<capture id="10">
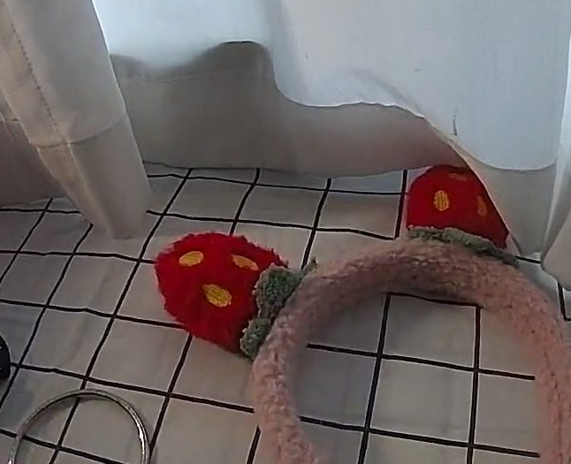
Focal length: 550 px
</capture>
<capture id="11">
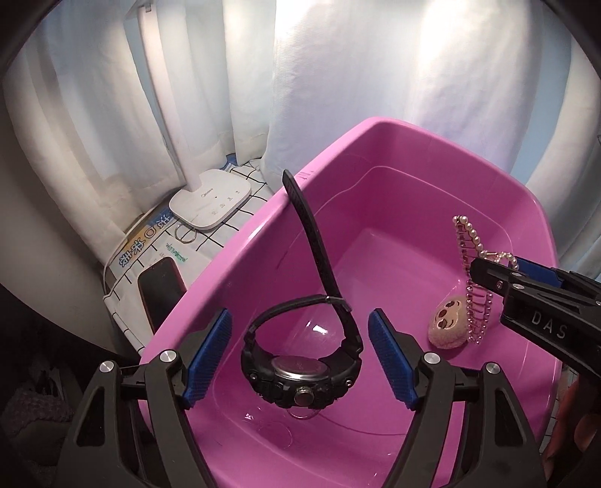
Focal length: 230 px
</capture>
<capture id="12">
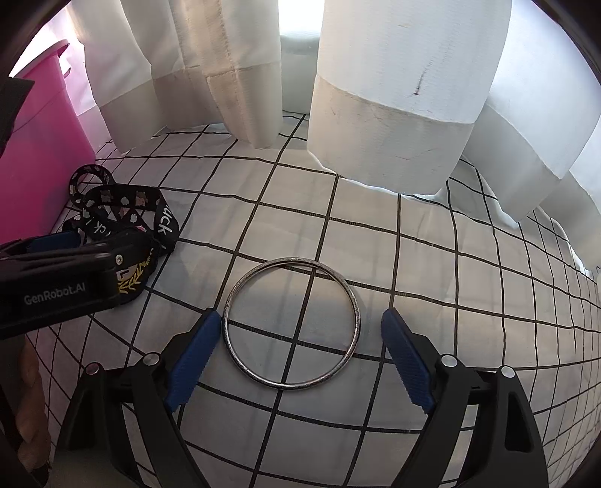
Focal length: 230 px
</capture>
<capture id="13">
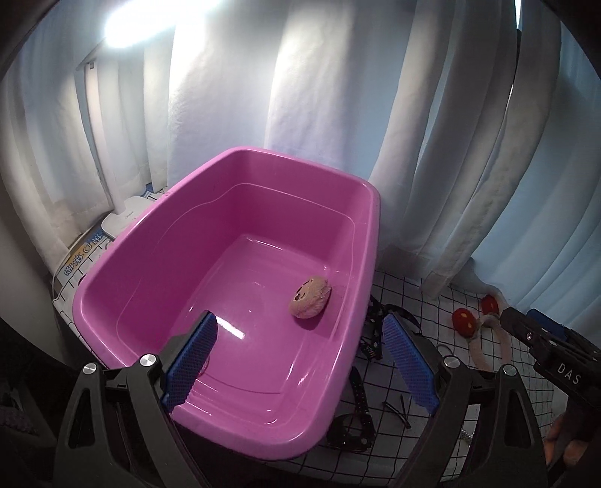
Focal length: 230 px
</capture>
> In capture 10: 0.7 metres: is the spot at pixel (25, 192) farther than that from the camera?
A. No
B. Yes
A
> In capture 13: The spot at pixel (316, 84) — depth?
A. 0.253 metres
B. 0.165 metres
A
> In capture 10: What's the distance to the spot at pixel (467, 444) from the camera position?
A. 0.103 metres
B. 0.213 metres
B
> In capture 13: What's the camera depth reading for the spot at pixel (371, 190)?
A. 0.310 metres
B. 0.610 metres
A
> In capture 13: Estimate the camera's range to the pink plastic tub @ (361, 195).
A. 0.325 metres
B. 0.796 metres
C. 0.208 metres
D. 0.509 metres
A
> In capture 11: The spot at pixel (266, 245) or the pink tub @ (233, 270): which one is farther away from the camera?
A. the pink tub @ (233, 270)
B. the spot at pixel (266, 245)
B
